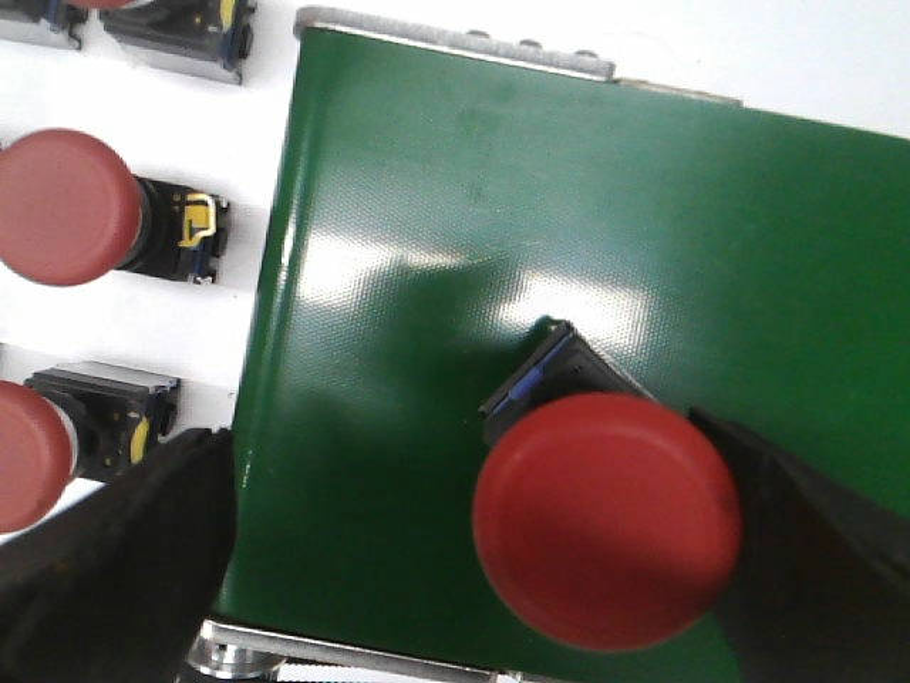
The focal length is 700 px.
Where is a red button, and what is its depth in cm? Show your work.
Pixel: (607, 527)
Opposite edges: (513, 428), (700, 615)
Size in the image = √((700 − 513)² + (615 − 428)²) = 264 px
True size ≈ 3.7 cm
Depth = focal length × true size / size in the image = 700 × 3.7 / 264 = 9.8 cm
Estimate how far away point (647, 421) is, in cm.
10.3
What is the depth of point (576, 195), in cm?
17.3
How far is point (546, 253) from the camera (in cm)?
17.4
